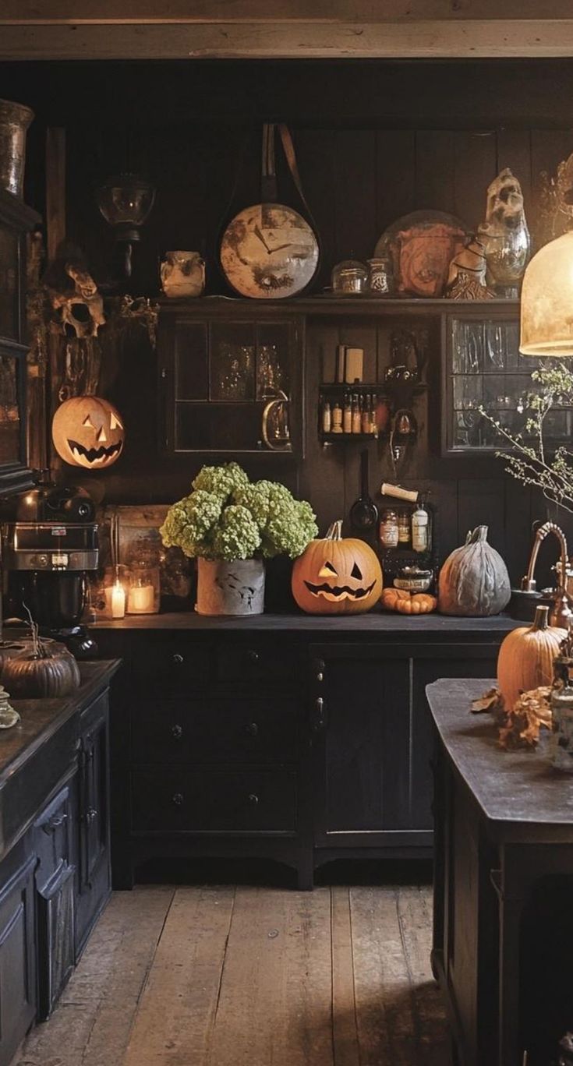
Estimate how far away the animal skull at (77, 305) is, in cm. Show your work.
Endpoints: (64, 267), (97, 335)
Real span ≈ 28.9 cm
Apparent span = √((97 - 64)² + (335 - 267)²) = 76 px
Focal length ≈ 1220 px
Distance from the camera = focal length × real span / apparent span = 1220 × 28.9 / 76 = 463.9 cm
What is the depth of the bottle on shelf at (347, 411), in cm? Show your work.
Endpoints: (347, 393), (347, 434)
Real span ≈ 16.0 cm
Apparent span = 434 - 393 = 41 px
Distance from the camera = focal length × real span / apparent span = 1220 × 16.0 / 41 = 476.1 cm
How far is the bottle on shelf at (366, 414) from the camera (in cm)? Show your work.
Endpoints: (366, 394), (366, 434)
Real span ≈ 15.7 cm
Apparent span = 434 - 394 = 40 px
Distance from the camera = focal length × real span / apparent span = 1220 × 15.7 / 40 = 478.9 cm
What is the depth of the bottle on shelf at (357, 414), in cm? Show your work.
Endpoints: (357, 393), (356, 434)
Real span ≈ 16.1 cm
Apparent span = √((357 - 356)² + (434 - 393)²) = 41 px
Distance from the camera = focal length × real span / apparent span = 1220 × 16.1 / 41 = 479.1 cm
